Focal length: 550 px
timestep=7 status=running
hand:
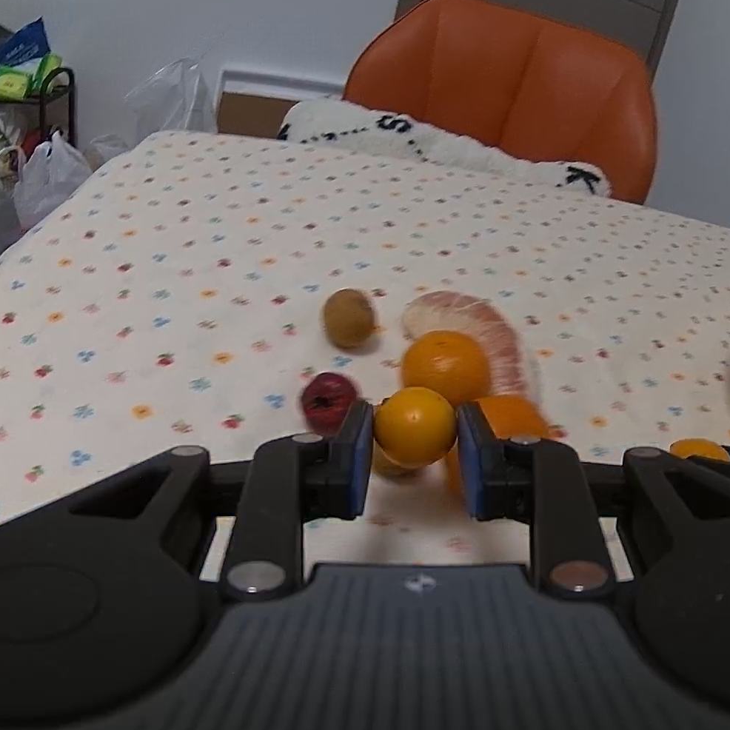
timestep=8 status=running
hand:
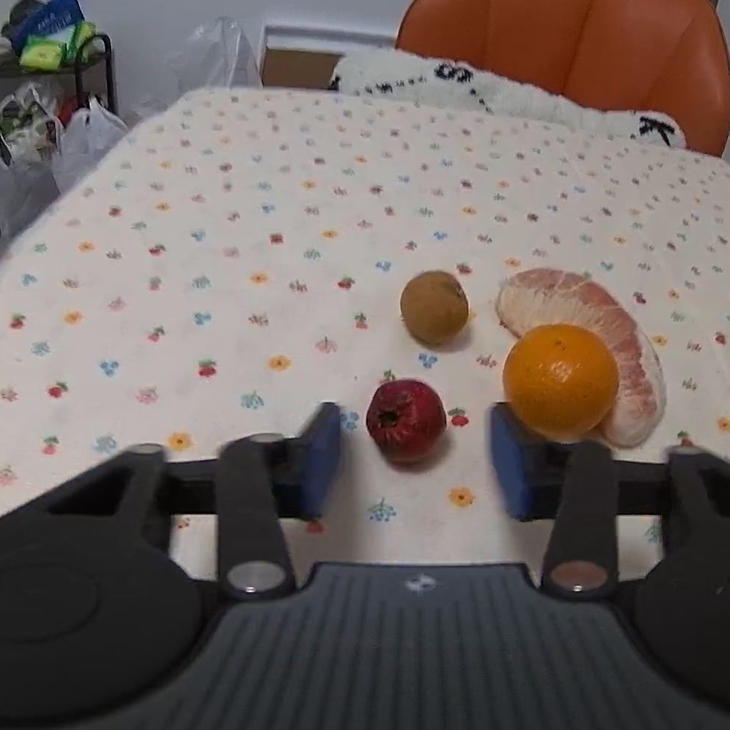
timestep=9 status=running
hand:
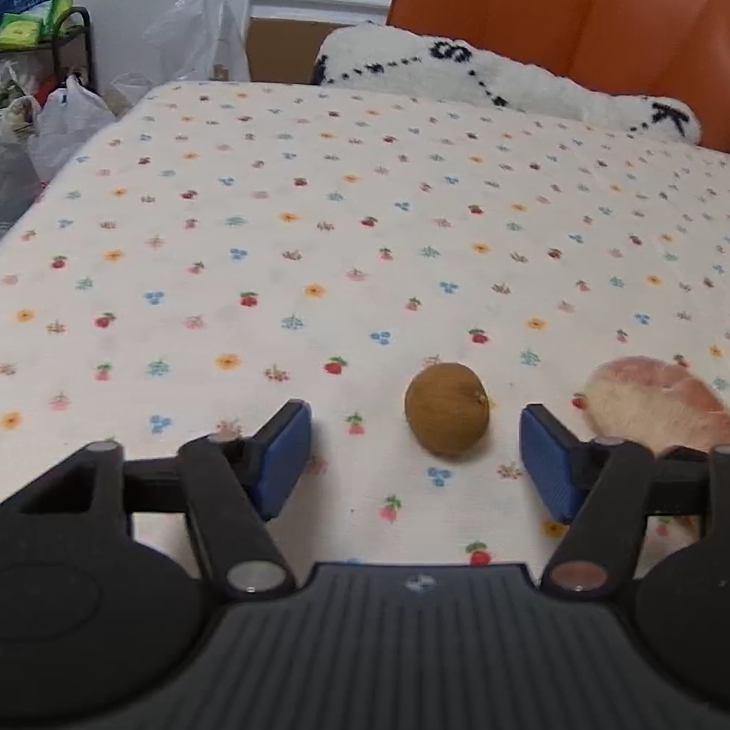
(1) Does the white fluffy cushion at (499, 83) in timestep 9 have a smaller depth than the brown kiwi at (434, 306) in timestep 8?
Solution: no
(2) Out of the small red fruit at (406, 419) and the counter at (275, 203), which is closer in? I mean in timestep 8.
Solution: small red fruit
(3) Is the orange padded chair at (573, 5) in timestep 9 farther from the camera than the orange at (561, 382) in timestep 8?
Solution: yes
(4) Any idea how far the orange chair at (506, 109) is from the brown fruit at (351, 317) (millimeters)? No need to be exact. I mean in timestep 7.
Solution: 672
